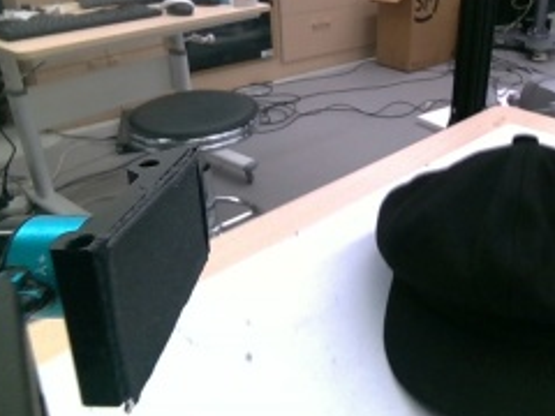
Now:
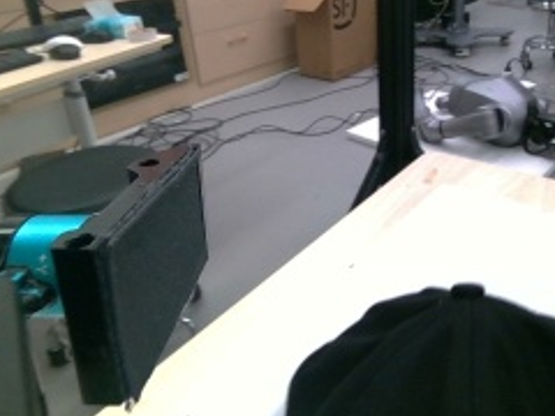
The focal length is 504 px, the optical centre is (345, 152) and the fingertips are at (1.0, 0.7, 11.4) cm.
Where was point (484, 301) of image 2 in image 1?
[536, 145]
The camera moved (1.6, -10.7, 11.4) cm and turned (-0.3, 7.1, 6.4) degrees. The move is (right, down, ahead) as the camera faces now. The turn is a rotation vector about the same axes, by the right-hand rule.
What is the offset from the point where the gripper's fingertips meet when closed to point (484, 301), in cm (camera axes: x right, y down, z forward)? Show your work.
Match in image 1: (536, 145)
Lens distortion: small
Corrected for the turn = (536, 145) rotated by (0.3, -7.1, -6.4) degrees = (466, 126)
Disparity in y = 126 − 301 = -175 px
Pixels from centre = 126 − 152 = -26 px
Depth = (focal length × move down − pixels from centre × move ahead) ÷ disparity = (504 × (-10.7) − (-26) × 11.4) ÷ (-175) = (-5392.8 − (-296.4)) ÷ (-175) = -5096.4 ÷ (-175) = 29.1 cm
Right of the camera = (x − centre x) × depth ÷ focal length = (484 − 345) × 29.1 ÷ 504 = 8.0 cm
Down from the camera = (y − centre y) × depth ÷ focal length = (301 − 152) × 29.1 ÷ 504 = 8.6 cm
From the fingertips = (right, down, depth) − fingertips = (8.0, 8.6, 29.1) − (1.0, 0.7, 11.4) = (7.0, 7.9, 17.7) cm
Between the fingers? no
